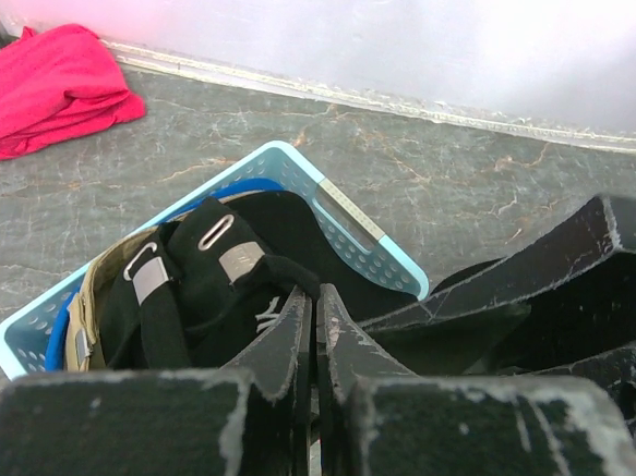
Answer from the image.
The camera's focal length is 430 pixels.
A string stretched from the surface at (369, 117) to the surface at (561, 277) would measure 0.48 metres.
The surface at (520, 296) lies at a distance from the surface at (213, 193) of about 0.30 metres.
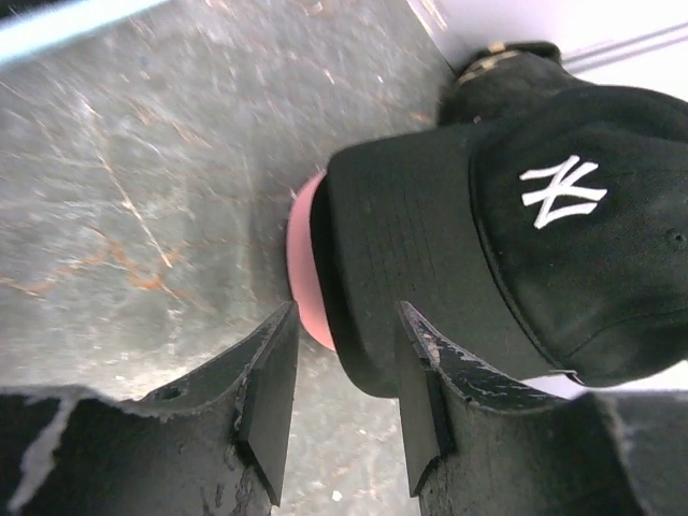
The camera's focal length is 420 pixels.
A string stretched from the surface at (195, 176) to the surface at (120, 23) would measure 0.08 metres.
The surface at (205, 383) lies at a distance from the surface at (117, 86) of about 0.18 metres.
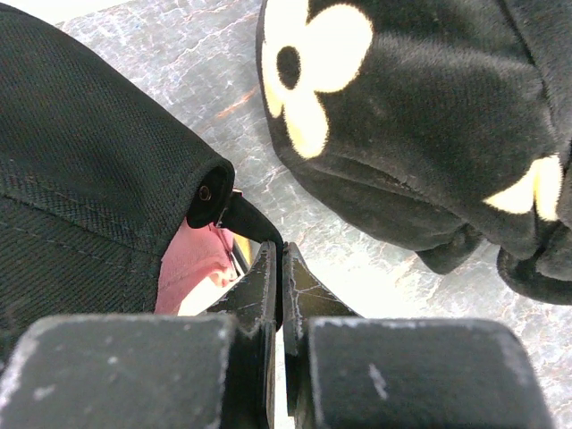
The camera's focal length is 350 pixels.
A string stretched from the surface at (417, 304) to the surface at (329, 246) would measure 0.11 metres.
The surface at (354, 18) lies at a distance from the surface at (226, 189) of about 0.11 metres.
